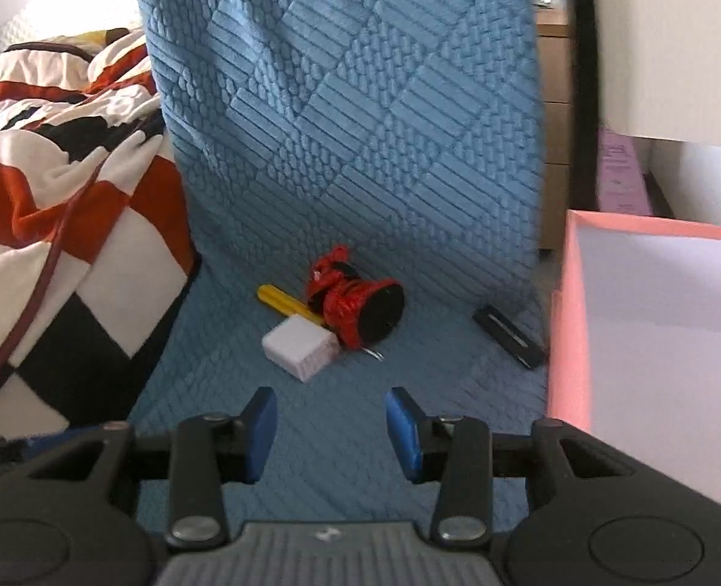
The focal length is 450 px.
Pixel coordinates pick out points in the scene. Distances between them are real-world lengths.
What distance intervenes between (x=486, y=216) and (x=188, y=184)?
0.305 m

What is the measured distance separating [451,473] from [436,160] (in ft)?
1.102

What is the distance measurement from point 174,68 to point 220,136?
8.8cm

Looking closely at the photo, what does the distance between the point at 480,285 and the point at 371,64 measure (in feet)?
0.742

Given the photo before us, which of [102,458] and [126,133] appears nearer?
[102,458]

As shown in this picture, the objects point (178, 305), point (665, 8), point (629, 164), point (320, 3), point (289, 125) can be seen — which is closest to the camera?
point (665, 8)

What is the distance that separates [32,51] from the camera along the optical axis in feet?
2.899

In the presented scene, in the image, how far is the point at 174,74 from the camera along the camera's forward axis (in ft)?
1.250

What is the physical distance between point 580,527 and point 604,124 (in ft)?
1.158

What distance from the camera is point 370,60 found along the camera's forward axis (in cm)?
33.5

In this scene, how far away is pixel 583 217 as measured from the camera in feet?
1.064

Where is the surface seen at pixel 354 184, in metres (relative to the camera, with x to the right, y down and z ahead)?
(-0.005, -0.101, 0.411)

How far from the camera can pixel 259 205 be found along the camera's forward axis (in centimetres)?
44.5

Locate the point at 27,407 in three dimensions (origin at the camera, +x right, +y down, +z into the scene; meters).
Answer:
(-0.294, 0.101, 0.311)

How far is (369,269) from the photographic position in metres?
0.457

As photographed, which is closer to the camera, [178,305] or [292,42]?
[292,42]

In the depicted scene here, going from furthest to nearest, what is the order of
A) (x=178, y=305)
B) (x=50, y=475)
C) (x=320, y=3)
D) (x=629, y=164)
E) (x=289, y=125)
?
(x=629, y=164)
(x=178, y=305)
(x=289, y=125)
(x=320, y=3)
(x=50, y=475)

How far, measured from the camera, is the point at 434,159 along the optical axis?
372 mm

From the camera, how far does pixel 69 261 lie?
35.4 cm

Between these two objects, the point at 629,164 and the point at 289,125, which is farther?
the point at 629,164

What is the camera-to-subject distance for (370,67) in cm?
33.9

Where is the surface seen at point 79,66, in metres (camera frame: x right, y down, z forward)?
(-0.754, -0.627, 0.940)
